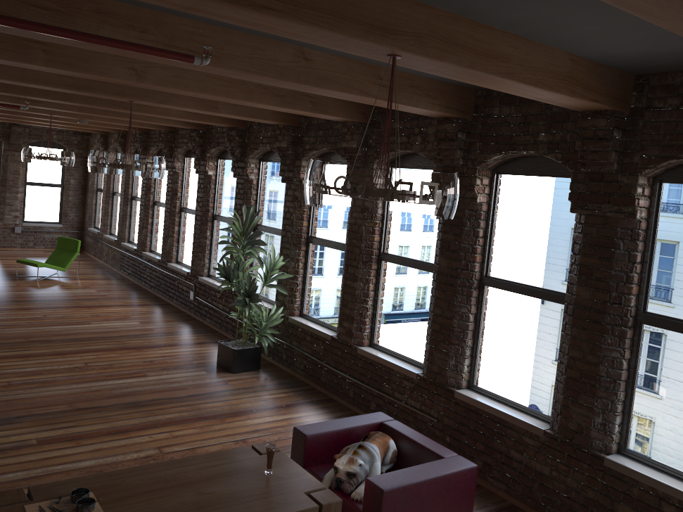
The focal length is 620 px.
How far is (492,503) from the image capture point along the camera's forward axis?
5115 mm

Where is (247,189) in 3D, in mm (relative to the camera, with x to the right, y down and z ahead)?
(-1377, -979, 9134)

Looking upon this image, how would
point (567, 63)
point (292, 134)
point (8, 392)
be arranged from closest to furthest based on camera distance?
point (567, 63) < point (8, 392) < point (292, 134)

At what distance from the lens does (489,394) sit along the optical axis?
5577mm

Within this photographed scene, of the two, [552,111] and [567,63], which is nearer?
[567,63]

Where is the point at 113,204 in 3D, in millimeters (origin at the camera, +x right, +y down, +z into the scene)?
(-5526, -1255, 15063)

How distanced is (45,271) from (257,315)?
300 inches

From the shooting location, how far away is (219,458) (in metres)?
4.20

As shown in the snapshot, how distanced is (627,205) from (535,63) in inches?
52.5

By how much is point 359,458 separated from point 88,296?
8405 millimetres

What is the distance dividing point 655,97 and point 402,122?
8.46 feet

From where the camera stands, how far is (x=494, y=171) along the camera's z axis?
18.2 ft

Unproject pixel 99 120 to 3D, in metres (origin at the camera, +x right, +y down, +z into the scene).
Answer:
(-4.15, -2.32, 10.59)

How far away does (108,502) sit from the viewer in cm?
354

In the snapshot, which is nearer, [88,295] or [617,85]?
[617,85]

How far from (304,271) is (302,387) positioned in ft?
4.83

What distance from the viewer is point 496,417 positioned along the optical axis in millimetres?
5321

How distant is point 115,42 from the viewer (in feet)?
10.1

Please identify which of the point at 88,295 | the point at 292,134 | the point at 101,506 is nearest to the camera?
the point at 101,506

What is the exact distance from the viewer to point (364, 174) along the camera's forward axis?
2876mm

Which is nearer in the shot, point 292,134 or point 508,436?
point 508,436

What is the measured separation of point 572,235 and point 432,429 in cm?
226

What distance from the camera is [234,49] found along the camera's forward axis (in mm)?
4095
